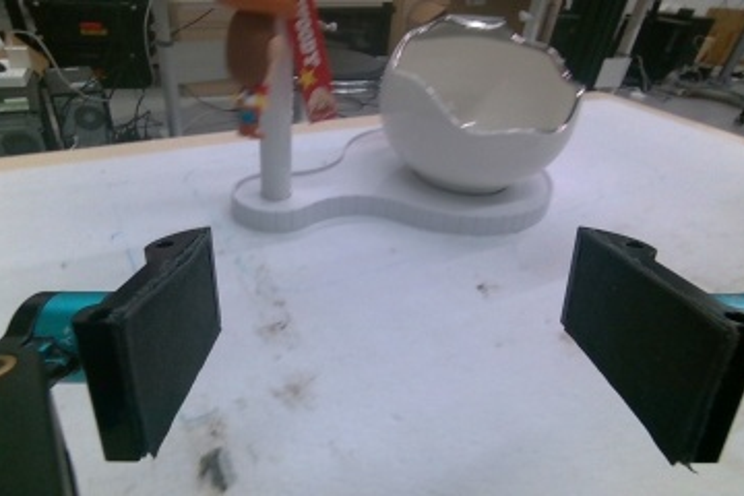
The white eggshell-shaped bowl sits 370mm from the camera.
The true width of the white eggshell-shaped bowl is 130mm.
